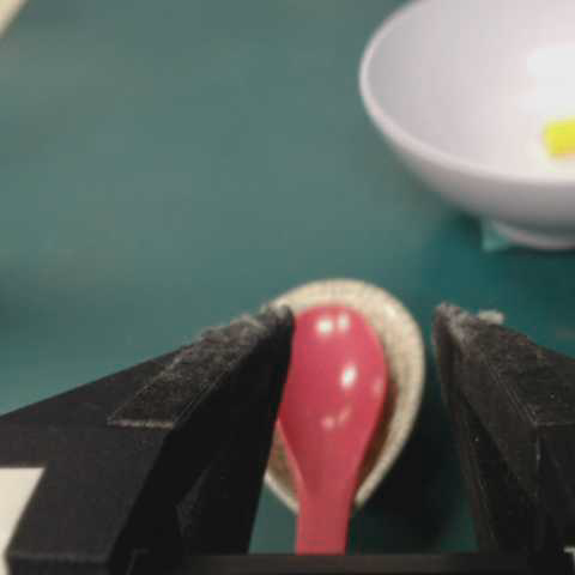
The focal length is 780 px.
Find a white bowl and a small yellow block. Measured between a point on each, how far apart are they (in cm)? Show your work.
White bowl: pixel (464, 80), depth: about 35.6 cm
Small yellow block: pixel (563, 134), depth: about 32.6 cm
Gap in the image plane: about 4.9 cm
Depth gap = 35.6 - 32.6 = 3.0 cm
Straight-line distance = sqrt(gap in the image plane^2 + depth gap^2) = sqrt(4.9^2 + 3.0^2) = 5.7 cm
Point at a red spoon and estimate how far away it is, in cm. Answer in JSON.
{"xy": [333, 395], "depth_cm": 24.5}
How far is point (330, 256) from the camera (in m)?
0.325
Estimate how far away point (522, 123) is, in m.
0.358
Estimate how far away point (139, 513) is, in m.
0.077
